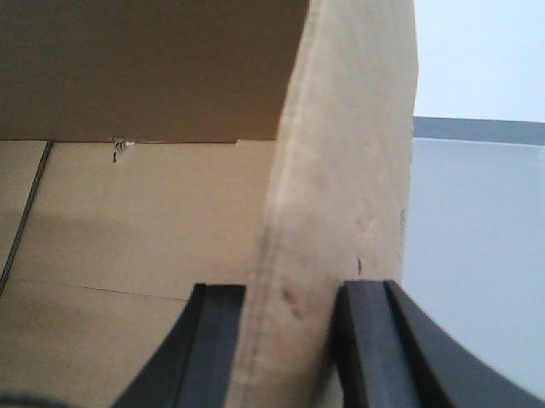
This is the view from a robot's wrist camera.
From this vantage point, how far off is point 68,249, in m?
~0.393 m.
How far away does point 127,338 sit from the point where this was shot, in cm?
~34.9 cm.
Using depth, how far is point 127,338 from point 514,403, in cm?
~32.0 cm.
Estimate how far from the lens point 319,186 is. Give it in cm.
~9.2 cm.
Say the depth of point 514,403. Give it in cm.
~6.6 cm.
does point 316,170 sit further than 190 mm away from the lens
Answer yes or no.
No.
